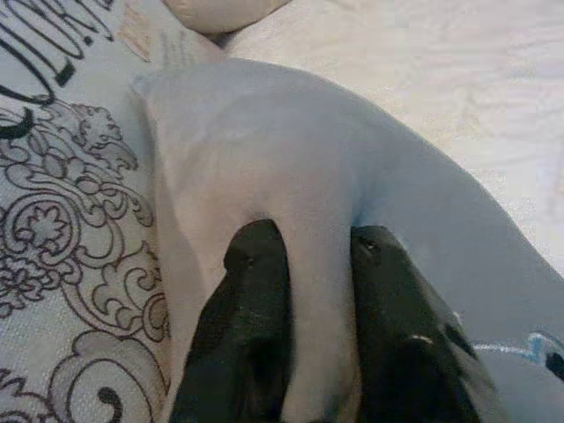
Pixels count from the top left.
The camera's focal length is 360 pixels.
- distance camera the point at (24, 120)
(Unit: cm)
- Its depth is about 17.5 centimeters.
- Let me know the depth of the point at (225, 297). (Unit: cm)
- Estimated at 6.5 centimeters.
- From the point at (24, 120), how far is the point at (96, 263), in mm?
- Straight line: 84 millimeters.
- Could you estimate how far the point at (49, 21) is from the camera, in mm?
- Around 259 millimeters.
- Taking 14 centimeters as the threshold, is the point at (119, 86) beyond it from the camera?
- Yes
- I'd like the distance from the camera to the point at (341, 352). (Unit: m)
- Roughly 0.064 meters.
